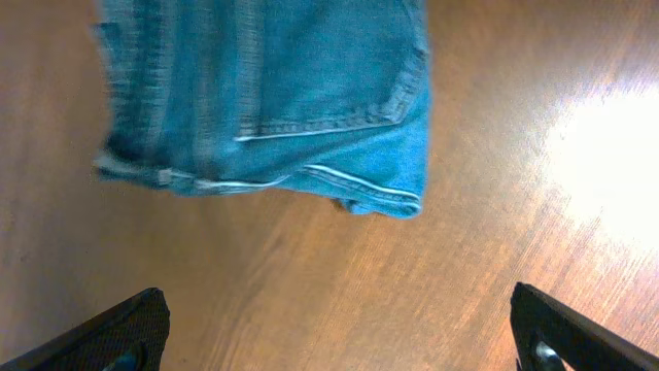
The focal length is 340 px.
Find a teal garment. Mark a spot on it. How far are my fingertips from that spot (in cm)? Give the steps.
Where the fingertips would meet: at (325, 307), depth ≈ 9.5 cm
Teal garment: at (271, 89), depth ≈ 26.7 cm
Ahead = object depth − fingertip depth = 26.7 − 9.5 = 17.2 cm
Right of the fingertips ≈ -4.4 cm
Down from the fingertips ≈ -11.1 cm
Straight-line distance = √(ahead² + right² + down²) = √(17.2² + (-4.4)² + (-11.1)²) = 20.9 cm
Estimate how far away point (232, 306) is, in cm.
35.4
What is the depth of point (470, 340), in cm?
30.6
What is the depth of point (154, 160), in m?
0.274
